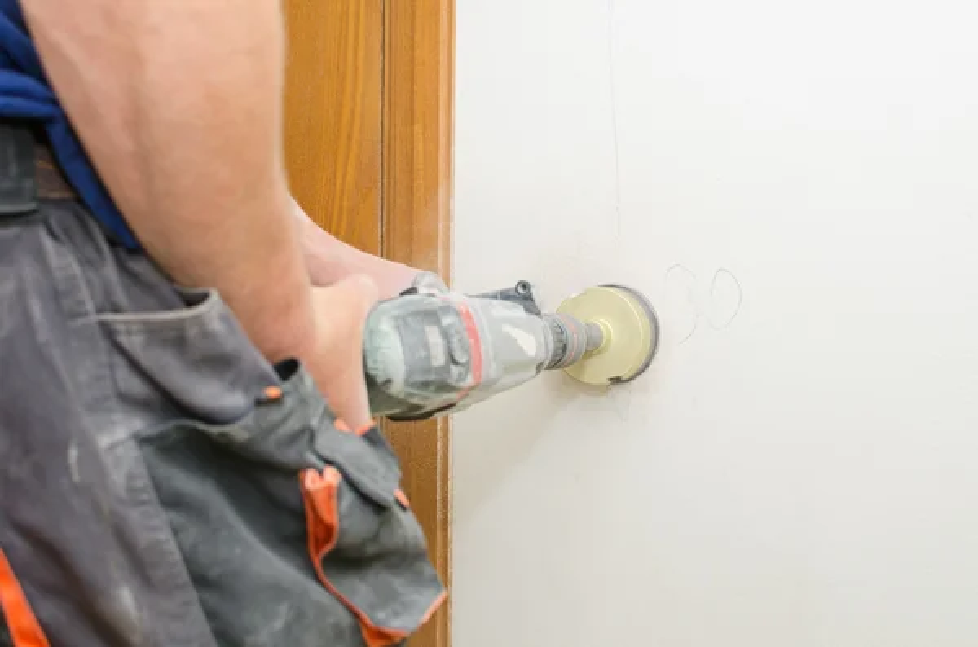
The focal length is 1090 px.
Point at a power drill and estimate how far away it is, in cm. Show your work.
Location: (497, 344)
Edge pixels: (364, 360), (657, 325)
Apparent size = √((657 - 364)² + (360 - 325)²) = 295 px
Physical size ≈ 28.0 cm
Distance = focal length · physical size / apparent size = 1090 · 28.0 / 295 = 103.5 cm
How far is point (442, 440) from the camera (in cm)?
145.4
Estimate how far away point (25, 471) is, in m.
0.71
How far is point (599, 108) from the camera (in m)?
1.29
